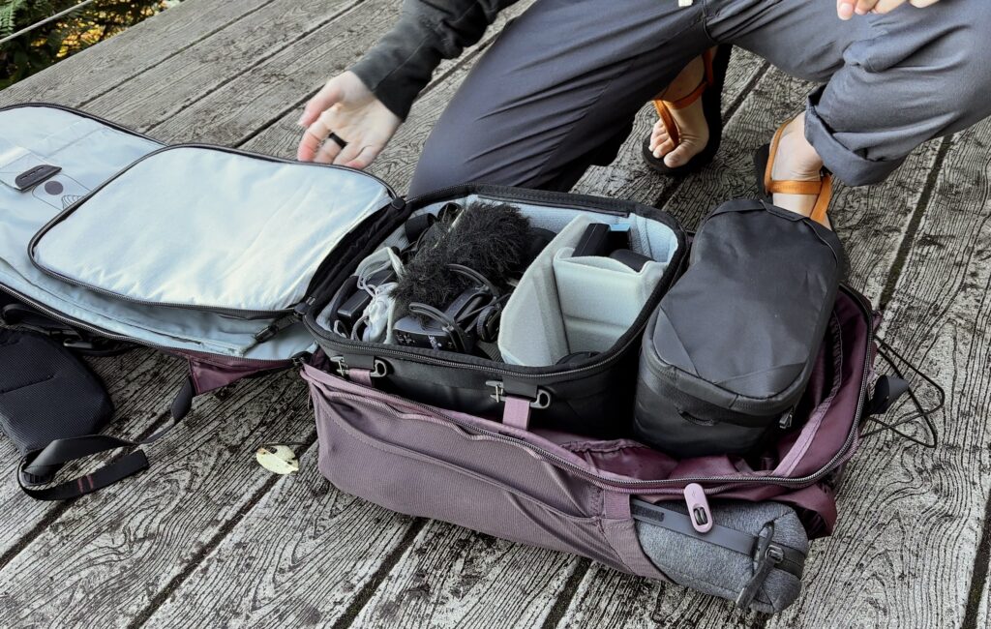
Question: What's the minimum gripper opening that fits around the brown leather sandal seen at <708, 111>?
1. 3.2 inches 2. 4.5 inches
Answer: 1. 3.2 inches

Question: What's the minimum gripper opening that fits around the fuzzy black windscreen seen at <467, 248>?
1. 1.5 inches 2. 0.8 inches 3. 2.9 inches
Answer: 3. 2.9 inches

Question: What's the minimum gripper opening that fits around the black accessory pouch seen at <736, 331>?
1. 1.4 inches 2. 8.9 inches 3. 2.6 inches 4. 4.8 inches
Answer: 4. 4.8 inches

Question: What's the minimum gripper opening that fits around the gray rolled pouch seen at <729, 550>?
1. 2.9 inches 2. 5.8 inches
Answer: 1. 2.9 inches

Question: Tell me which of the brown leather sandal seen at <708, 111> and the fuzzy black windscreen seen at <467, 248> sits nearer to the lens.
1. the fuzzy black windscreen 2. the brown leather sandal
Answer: 1. the fuzzy black windscreen

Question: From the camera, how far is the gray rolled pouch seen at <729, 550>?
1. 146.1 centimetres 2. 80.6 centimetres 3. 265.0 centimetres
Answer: 2. 80.6 centimetres

